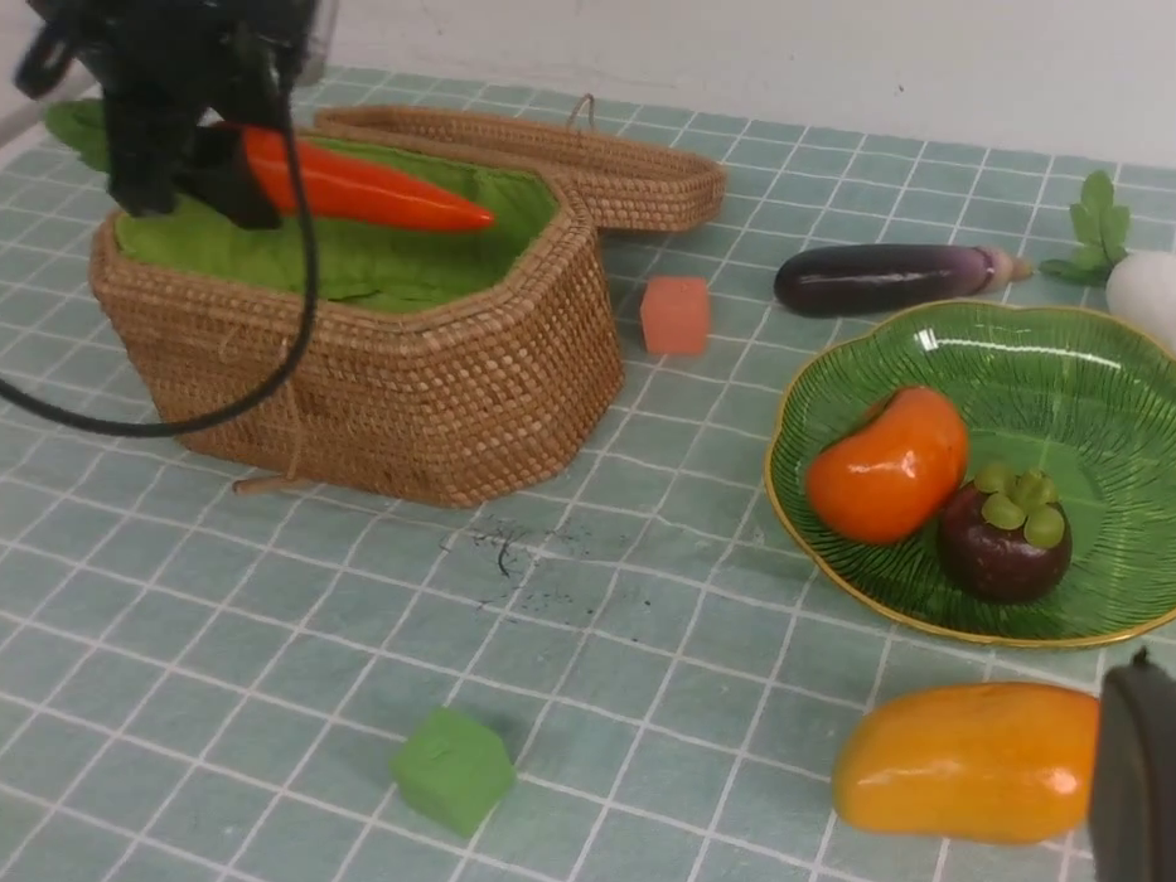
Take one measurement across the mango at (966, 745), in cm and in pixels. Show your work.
Physical span ~ 6.1 cm
Opposite edges: (957, 839), (972, 684)
Apparent span = sqrt((972 - 957)**2 + (839 - 684)**2) = 156 px
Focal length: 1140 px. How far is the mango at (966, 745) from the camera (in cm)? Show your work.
Distance from the camera = focal length * physical span / apparent span = 1140 * 6.1 / 156 = 44.6 cm
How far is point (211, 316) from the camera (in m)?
0.576
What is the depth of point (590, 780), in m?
0.511
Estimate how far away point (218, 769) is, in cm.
52.9
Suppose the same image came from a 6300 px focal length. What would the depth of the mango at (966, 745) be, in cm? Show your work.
Distance from the camera = focal length * physical span / apparent span = 6300 * 6.1 / 156 = 246.3 cm
